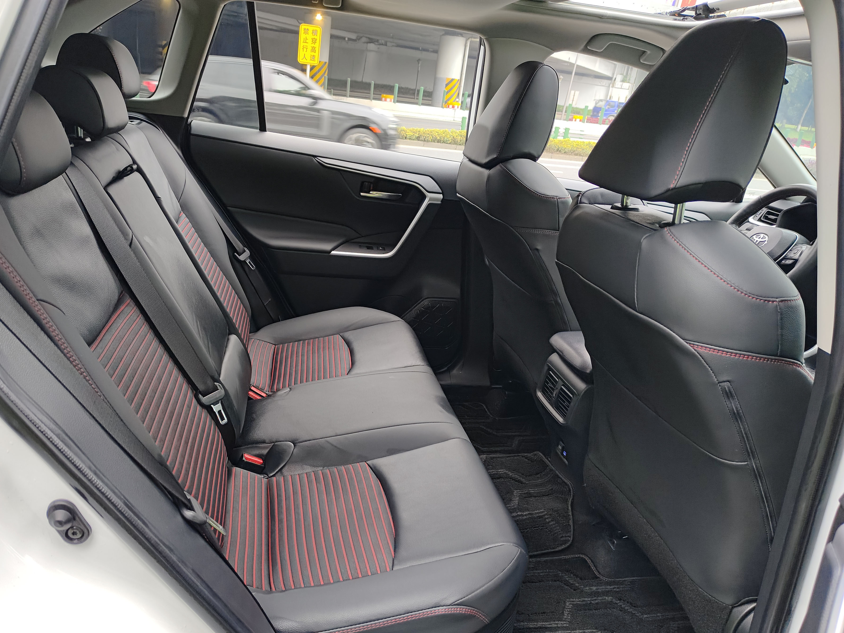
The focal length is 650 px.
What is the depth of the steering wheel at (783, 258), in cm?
185.3
